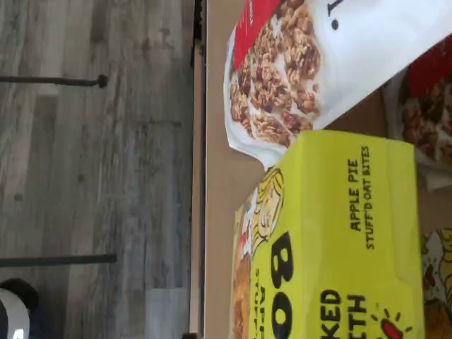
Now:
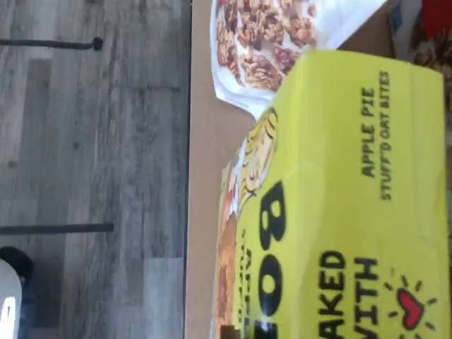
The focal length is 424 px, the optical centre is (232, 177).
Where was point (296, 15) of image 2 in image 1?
[303, 90]
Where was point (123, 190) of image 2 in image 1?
[126, 221]
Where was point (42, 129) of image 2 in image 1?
[48, 163]
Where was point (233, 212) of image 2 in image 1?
[247, 252]
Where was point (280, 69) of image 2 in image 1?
[287, 128]
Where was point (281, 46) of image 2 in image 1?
[289, 111]
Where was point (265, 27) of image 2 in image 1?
[276, 96]
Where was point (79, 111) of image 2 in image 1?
[84, 145]
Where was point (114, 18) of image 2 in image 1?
[118, 56]
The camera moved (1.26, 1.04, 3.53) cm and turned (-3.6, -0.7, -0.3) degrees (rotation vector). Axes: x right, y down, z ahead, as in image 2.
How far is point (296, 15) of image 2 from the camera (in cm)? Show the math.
Match in image 1: (303, 90)
Lens distortion: small
Without the rotation = (303, 90) rotated by (3.6, 0.7, 0.3) degrees = (310, 62)
Disparity in y = 62 - 15 = 47 px
Pixels from centre = 62 - 177 = -115 px
Depth = (focal length * move down - pixels from centre * move ahead) / disparity = (424 * 1.04 - (-115) * 3.53) / 47 = (440.96 - (-405.95)) / 47 = 846.91 / 47 = 18.0 cm
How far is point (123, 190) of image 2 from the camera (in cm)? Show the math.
Match in image 1: (126, 221)
Lens distortion: small
Without the rotation = (126, 221) rotated by (3.6, 0.7, 0.3) degrees = (132, 194)
Disparity in x = 132 - 123 = 9 px, too small to triangulate
Estimated depth: about 100.1 cm
